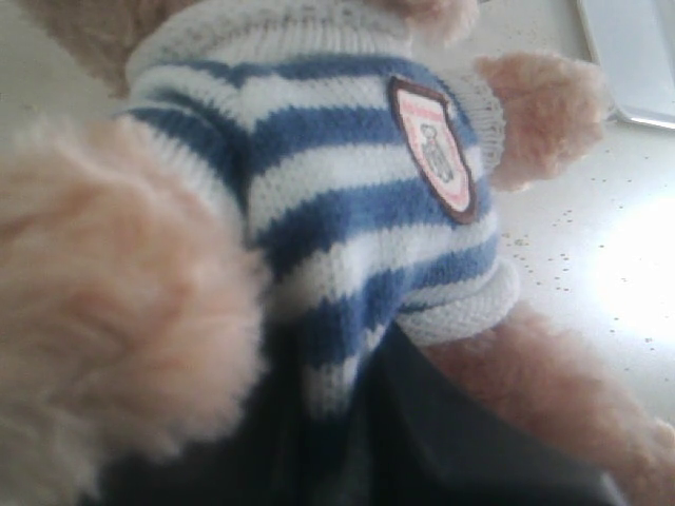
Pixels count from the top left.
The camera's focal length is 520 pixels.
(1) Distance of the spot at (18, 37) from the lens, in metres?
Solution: 0.193 metres
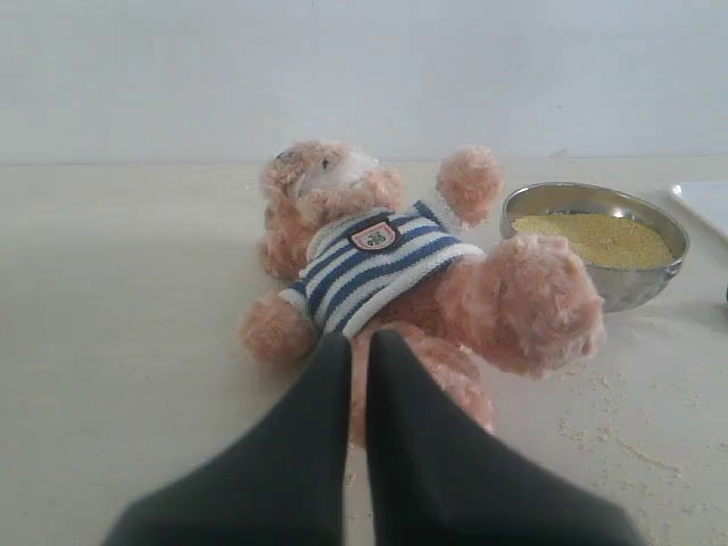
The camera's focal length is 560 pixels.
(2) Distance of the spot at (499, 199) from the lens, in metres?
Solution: 0.607 metres
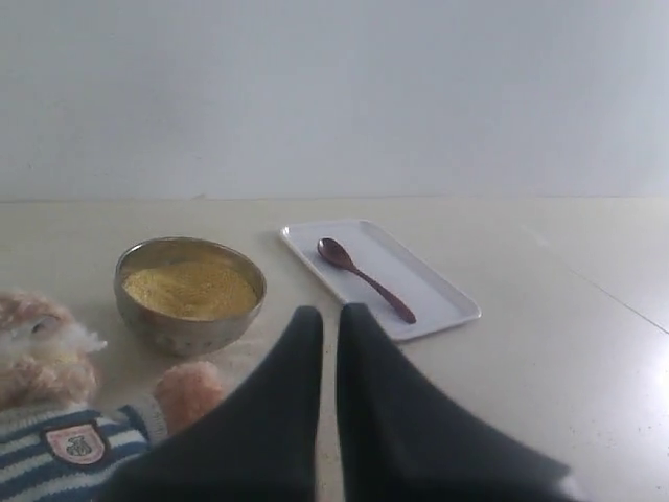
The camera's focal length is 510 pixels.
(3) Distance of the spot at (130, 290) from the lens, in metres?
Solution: 0.474 metres
